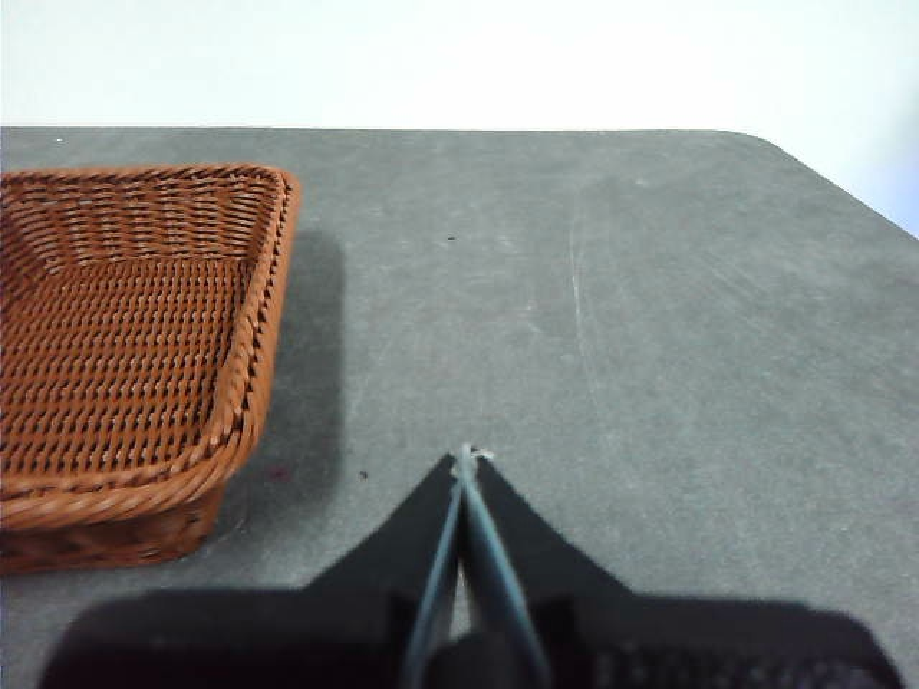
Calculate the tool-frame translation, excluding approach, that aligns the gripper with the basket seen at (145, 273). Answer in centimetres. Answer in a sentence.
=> Shift 20.2 cm left and 3.4 cm down.
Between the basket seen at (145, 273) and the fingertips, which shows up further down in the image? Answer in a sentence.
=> In the image, the fingertips appear further down.
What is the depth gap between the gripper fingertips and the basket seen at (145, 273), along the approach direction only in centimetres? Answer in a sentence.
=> I'd say 28.8 cm.
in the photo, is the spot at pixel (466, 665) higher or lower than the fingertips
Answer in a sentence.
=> In the photo, the spot at pixel (466, 665) appears lower than the fingertips.
